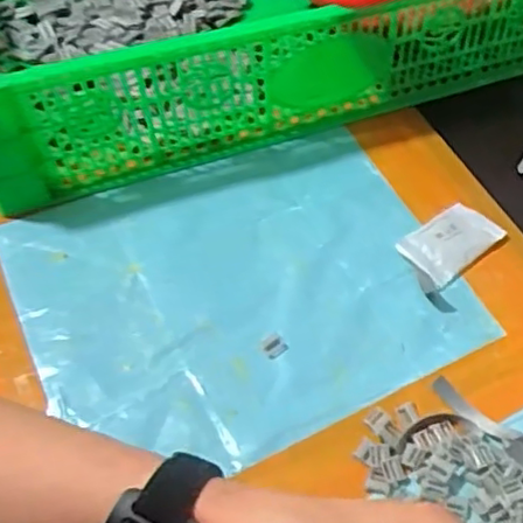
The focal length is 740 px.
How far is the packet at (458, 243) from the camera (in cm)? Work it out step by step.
Edges: (419, 284), (503, 229)
True size ≈ 6.3 cm
Apparent size = √((503 - 419)² + (284 - 229)²) = 100 px
Distance = focal length · true size / apparent size = 740 · 6.3 / 100 = 46.6 cm
